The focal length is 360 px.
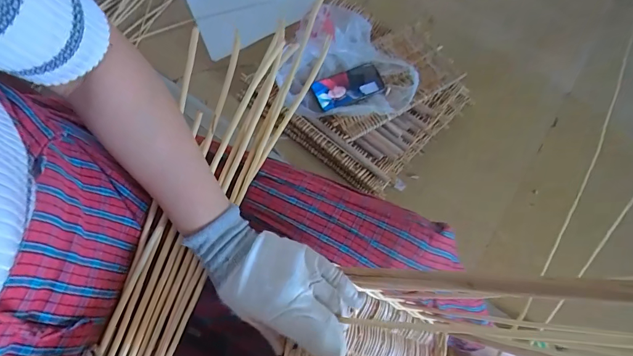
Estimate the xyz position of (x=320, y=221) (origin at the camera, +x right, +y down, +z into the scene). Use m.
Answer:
(0.004, 0.049, 0.410)

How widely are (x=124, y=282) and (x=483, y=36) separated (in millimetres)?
1172

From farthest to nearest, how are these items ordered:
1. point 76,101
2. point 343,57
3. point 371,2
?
1. point 371,2
2. point 343,57
3. point 76,101

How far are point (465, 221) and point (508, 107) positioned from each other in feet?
1.101

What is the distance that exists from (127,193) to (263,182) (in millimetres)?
145

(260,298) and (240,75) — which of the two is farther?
(240,75)

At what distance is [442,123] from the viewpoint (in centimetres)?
86.8

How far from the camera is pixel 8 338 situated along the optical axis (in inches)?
10.68

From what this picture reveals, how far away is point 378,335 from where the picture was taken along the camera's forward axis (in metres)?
0.485

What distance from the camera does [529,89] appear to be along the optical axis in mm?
979

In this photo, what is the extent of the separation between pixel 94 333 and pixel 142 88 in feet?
0.763

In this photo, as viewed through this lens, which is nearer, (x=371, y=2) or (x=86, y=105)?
(x=86, y=105)

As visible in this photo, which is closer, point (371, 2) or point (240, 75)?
point (240, 75)

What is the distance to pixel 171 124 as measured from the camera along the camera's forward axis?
339 mm

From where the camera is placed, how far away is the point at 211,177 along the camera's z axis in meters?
0.364

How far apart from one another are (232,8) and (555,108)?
0.885 m

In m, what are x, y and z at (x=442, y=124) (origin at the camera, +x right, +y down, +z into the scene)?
(0.298, -0.125, 0.866)

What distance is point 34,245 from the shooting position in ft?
0.902

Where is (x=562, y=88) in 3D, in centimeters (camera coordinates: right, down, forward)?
(63.7, -23.2, 95.9)

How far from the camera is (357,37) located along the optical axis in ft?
2.601

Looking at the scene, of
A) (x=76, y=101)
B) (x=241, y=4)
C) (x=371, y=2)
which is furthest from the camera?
(x=371, y=2)

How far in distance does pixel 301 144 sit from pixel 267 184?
43.5 cm

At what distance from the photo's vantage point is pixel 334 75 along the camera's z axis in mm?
809
